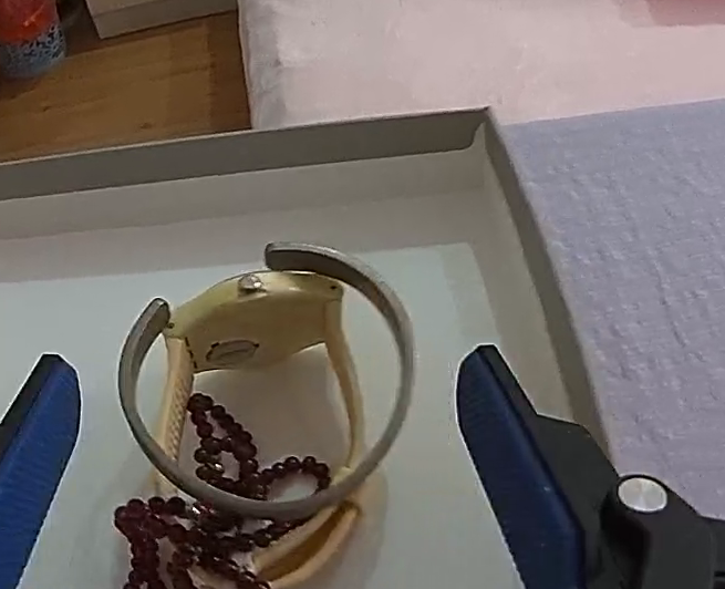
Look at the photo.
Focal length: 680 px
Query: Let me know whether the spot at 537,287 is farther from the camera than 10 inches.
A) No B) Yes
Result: A) No
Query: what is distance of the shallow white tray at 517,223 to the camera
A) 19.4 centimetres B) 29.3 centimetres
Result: A) 19.4 centimetres
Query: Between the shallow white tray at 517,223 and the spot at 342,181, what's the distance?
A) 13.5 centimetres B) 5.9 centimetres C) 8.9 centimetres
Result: B) 5.9 centimetres
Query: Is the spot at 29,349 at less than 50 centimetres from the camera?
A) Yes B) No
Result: A) Yes
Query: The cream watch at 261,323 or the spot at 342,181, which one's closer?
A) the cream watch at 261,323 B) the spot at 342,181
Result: A) the cream watch at 261,323
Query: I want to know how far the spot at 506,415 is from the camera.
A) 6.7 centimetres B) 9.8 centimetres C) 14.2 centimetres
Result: B) 9.8 centimetres
